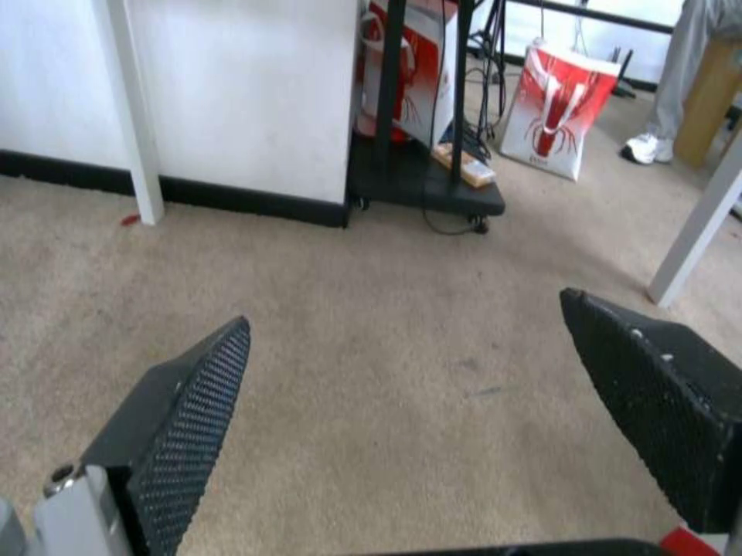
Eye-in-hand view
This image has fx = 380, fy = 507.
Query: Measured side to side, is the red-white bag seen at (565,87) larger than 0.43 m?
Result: Nope.
